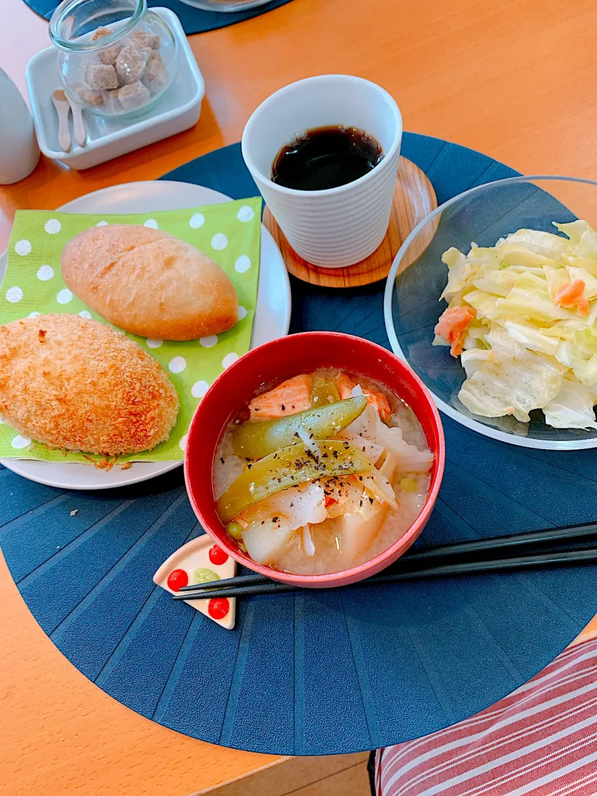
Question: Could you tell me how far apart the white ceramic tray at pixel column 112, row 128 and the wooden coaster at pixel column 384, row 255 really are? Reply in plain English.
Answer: Somewhere around 19.8 centimeters.

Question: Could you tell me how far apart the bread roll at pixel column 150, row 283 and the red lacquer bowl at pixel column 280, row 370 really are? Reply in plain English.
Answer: Somewhere around 9.5 centimeters.

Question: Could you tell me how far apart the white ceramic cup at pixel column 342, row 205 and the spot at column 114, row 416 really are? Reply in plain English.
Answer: Somewhere around 14.9 centimeters.

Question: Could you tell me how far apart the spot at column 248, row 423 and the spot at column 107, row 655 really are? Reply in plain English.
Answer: Somewhere around 12.2 centimeters.

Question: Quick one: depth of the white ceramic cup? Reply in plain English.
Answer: The white ceramic cup sits about 33.5 centimeters away.

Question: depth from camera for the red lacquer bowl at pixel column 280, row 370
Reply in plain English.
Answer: The depth is 33.2 centimeters.

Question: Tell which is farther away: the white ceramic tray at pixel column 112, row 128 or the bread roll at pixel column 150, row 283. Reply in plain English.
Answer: The white ceramic tray.

